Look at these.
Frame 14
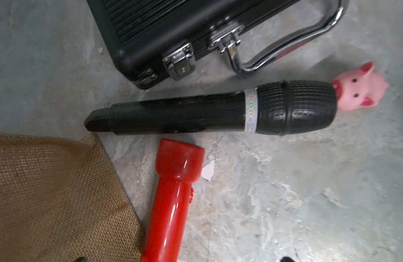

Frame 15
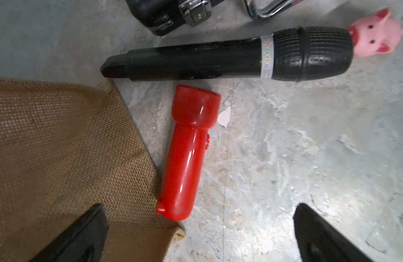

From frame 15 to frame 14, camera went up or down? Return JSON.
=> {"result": "up"}
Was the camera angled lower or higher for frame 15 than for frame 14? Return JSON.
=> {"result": "lower"}
